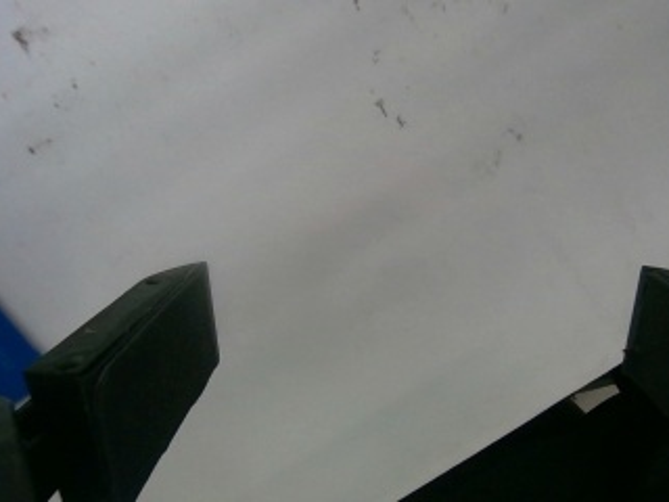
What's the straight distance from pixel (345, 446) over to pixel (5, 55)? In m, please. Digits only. 0.218
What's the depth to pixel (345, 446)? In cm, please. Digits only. 21.5
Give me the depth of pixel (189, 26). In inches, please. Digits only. 7.4
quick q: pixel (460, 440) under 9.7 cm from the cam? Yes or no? no
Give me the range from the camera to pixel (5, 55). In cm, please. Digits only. 19.0
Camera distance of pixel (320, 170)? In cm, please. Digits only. 19.7
